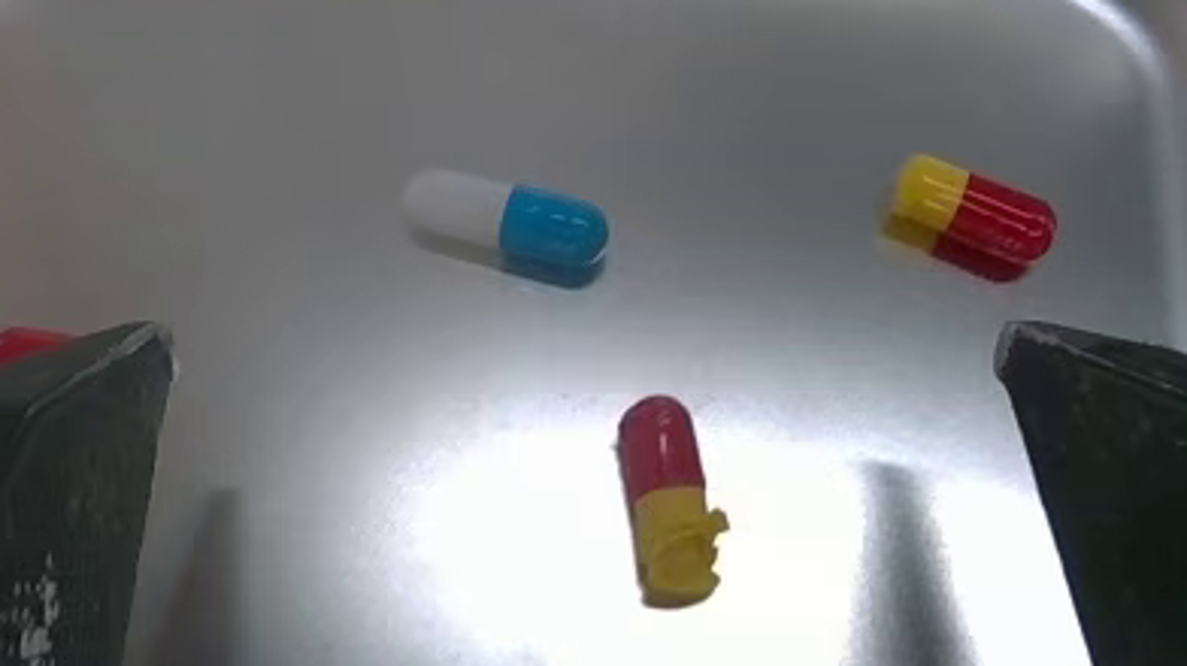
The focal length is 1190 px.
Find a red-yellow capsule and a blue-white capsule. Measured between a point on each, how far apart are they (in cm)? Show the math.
Red-yellow capsule: pixel (979, 216), depth: about 12.9 cm
Blue-white capsule: pixel (540, 231), depth: about 13.0 cm
Gap across the image: about 4.8 cm
Depth gap = 13.0 - 12.9 = 0.1 cm
Distance = sqrt(gap across the image^2 + depth gap^2) = sqrt(4.8^2 + 0.1^2) = 4.8 cm
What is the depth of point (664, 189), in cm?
14.2
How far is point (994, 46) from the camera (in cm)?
14.6
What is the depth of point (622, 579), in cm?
11.7
